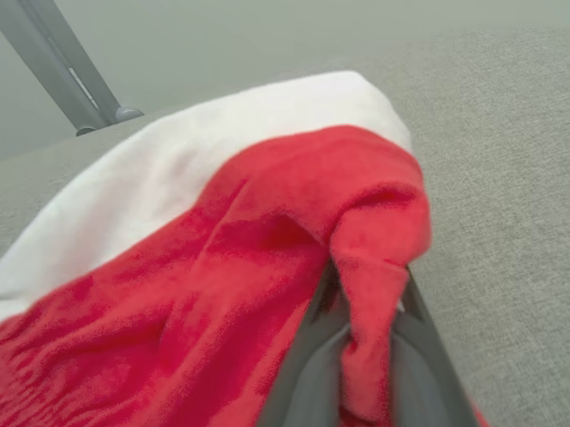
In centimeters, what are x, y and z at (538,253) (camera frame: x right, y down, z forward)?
(10.4, 1.7, 15.9)

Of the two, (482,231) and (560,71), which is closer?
(482,231)

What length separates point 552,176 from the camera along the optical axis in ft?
0.61

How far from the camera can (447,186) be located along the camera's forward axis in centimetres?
19.6

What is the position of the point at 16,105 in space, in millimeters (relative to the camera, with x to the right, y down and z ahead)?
(-342, -139, 593)

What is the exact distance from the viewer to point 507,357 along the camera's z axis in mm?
135

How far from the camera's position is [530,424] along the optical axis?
120mm

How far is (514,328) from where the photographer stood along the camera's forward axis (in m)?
0.14

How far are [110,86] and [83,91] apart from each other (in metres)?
0.03

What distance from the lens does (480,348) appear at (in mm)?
140

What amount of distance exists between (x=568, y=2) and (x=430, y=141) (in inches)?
20.95

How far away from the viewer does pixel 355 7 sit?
0.54m

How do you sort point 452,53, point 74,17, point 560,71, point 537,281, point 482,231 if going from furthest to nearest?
point 74,17, point 452,53, point 560,71, point 482,231, point 537,281

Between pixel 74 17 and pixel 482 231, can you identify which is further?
pixel 74 17

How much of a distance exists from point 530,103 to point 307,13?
1.270 ft

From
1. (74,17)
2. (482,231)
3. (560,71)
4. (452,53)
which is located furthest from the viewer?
(74,17)

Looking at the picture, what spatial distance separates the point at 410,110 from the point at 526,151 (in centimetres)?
7.3

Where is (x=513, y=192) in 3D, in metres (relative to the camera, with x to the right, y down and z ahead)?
(0.107, -0.010, 0.184)

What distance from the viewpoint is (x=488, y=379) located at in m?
0.13

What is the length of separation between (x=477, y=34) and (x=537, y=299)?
227 mm

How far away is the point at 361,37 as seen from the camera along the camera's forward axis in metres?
0.57

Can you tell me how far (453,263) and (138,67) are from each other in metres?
0.54
